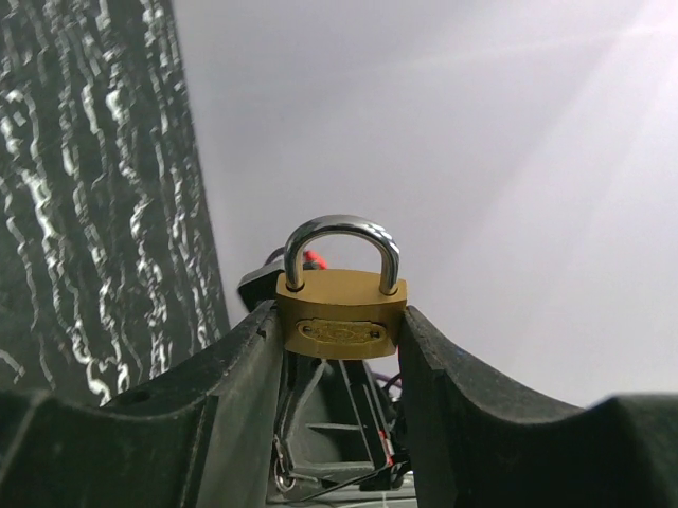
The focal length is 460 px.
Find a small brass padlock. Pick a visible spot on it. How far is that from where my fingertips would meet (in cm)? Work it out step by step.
Where the fingertips would meet: pixel (339, 313), depth ~ 14.9 cm
Small brass padlock: pixel (340, 306), depth ~ 12.4 cm
Ahead = object depth - fingertip depth = 12.4 - 14.9 = -2.5 cm
Right of the fingertips ~ 0.1 cm
Down from the fingertips ~ -0.5 cm
Total distance = sqrt(ahead**2 + right**2 + down**2) = sqrt((-2.5)**2 + 0.1**2 + (-0.5)**2) = 2.6 cm
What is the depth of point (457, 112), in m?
0.76
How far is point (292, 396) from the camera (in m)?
0.24
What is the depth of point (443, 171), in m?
0.78
